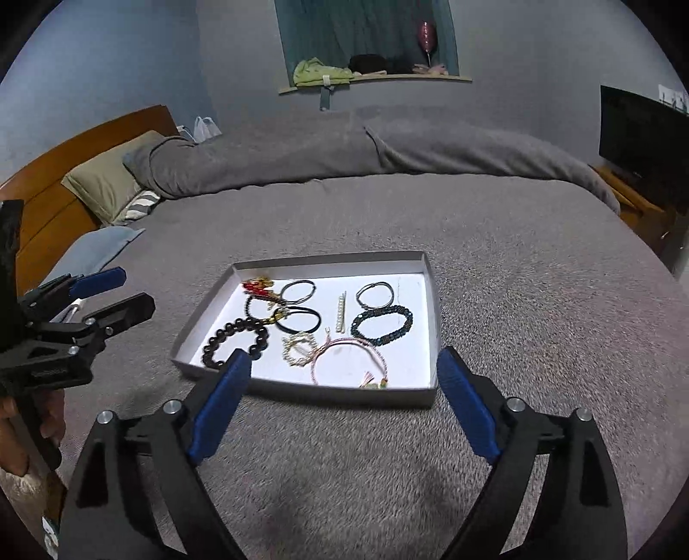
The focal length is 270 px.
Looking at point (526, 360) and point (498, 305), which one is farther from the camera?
point (498, 305)

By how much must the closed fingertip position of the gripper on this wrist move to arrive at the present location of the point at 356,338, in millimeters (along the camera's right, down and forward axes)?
(15, 24, 153)

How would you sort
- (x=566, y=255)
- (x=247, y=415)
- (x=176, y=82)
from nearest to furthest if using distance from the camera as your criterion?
1. (x=247, y=415)
2. (x=566, y=255)
3. (x=176, y=82)

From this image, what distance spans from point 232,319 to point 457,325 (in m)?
0.288

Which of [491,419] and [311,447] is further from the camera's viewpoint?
[311,447]

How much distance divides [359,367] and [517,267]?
10.39 inches

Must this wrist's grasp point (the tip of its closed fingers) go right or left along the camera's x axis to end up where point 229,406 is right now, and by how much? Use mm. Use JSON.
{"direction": "left", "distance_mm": 42}

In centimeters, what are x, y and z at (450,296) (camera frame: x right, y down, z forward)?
(13.3, 1.7, 30.4)

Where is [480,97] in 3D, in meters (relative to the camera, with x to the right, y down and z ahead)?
(1.163, -1.549, 1.587)

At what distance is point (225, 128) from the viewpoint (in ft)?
6.599

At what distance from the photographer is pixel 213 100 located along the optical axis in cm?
181.9

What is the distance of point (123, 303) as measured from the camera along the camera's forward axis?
12.4 centimetres

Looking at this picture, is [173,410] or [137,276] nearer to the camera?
[173,410]

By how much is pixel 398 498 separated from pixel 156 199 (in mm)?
1238

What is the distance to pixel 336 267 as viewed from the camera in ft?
1.194

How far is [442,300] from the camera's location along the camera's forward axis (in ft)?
0.991

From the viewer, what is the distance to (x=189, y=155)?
0.971 m

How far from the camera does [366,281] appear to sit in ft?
1.159

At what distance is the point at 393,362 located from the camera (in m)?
0.250

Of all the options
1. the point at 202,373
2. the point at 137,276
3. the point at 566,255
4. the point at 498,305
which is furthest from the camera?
the point at 137,276

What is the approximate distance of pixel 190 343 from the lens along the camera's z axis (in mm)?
298

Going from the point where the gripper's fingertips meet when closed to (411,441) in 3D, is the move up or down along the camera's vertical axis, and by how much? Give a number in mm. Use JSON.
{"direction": "down", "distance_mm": 92}

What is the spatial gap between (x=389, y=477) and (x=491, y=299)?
0.231 metres

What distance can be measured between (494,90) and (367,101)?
1.117 m

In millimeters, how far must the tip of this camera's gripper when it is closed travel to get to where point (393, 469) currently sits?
122

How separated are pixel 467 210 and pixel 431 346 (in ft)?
1.116

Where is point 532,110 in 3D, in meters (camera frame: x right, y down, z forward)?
(1.681, -1.511, 1.487)
